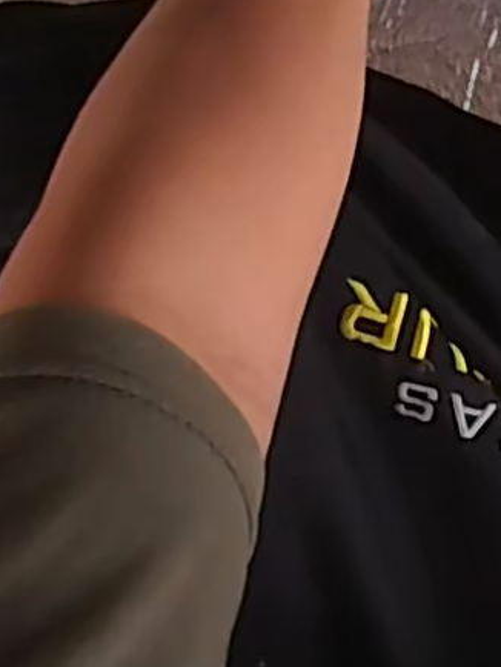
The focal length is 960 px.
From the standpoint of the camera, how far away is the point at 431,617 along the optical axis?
13.92 inches

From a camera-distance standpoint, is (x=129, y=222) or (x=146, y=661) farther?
(x=129, y=222)

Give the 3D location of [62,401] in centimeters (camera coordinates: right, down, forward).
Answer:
(-3.9, 1.4, 20.0)

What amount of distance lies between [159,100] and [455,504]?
187 mm

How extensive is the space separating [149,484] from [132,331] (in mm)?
35

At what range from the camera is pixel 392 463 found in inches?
13.85

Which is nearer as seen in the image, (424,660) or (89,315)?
(89,315)

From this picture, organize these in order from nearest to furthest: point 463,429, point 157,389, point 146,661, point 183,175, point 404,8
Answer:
point 146,661 → point 157,389 → point 183,175 → point 463,429 → point 404,8

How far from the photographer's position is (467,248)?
36.8cm

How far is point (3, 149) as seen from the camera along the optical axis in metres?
0.31

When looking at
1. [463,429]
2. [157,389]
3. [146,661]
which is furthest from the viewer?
[463,429]

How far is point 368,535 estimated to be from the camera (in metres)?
0.35

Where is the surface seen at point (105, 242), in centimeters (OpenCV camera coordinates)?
(-3.4, -2.2, 22.4)

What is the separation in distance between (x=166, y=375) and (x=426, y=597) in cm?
18.1

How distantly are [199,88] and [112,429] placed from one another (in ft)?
0.34

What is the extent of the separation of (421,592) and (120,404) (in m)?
0.19

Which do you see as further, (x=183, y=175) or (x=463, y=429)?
(x=463, y=429)

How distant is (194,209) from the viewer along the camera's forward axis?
0.773ft

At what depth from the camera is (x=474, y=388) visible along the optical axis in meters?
0.35

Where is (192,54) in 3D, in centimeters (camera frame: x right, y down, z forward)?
(-1.6, -7.8, 26.0)

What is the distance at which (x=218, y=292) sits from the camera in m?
0.24

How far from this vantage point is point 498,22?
496 mm

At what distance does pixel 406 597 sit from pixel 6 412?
200 mm
